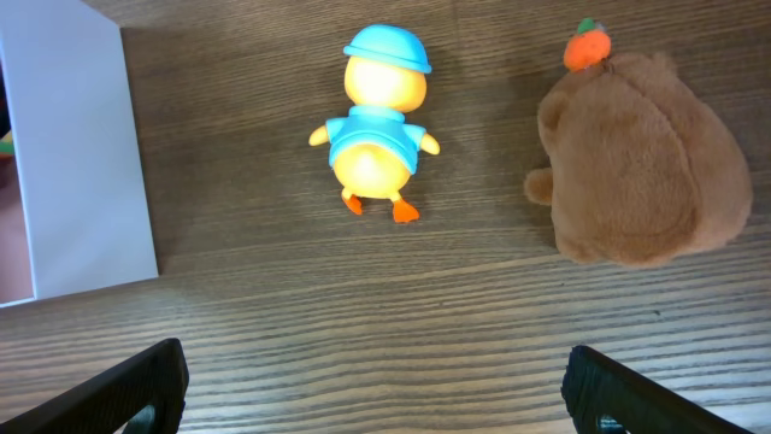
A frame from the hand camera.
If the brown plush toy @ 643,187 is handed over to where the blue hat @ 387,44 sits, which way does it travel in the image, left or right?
left
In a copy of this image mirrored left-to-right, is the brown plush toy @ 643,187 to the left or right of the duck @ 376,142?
left
